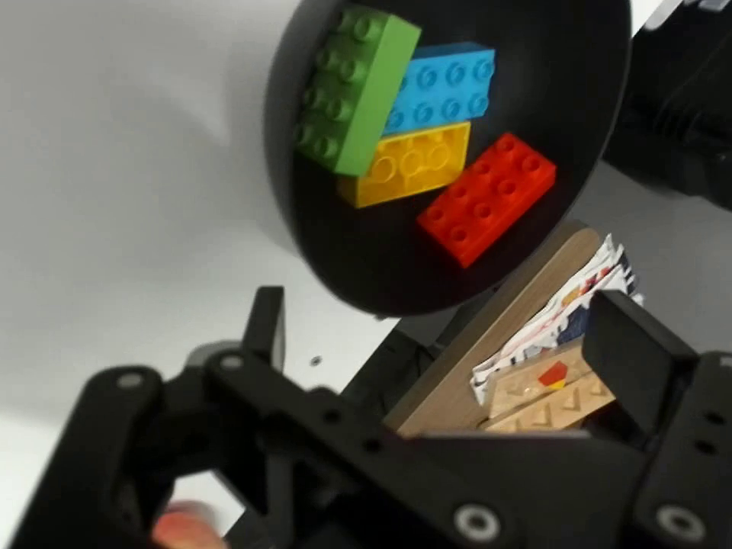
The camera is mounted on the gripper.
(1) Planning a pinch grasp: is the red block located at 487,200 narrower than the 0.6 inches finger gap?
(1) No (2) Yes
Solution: (1)
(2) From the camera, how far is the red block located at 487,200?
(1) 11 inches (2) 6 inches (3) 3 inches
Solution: (1)
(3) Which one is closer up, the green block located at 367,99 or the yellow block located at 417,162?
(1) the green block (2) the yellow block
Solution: (1)
